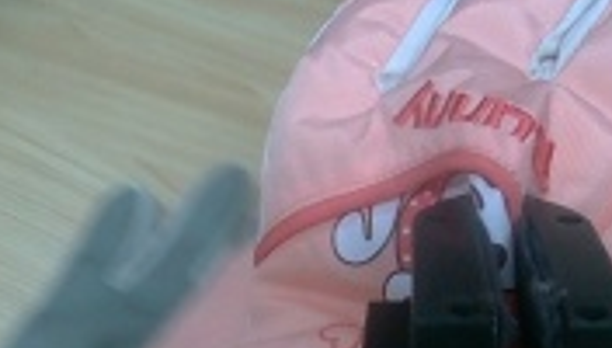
1. Need to know if the surface at [606, 311] is further from the camera than the surface at [81, 179].
No
2. Find the distance between the surface at [74, 210] and the camera. (in centimetres) Leave out the unit.
31.7
3. How far apart are the surface at [245, 224] and the surface at [210, 151] in real space, point to point, in centimetres? Leave out the unit.
5.1
4. Next, the distance between the surface at [606, 311] and the surface at [74, 210]. (in centimetres) Leave out the unit.
27.2
5. distance camera the surface at [245, 224]
(in centimetres) Leave out the unit.
29.9
6. Of the two, the surface at [210, 151] and the surface at [36, 335], which is closest to the camera?
surface at [36, 335]
7. Depth estimate for the surface at [436, 346], please. (in centimetres) Leave out the unit.
7.4
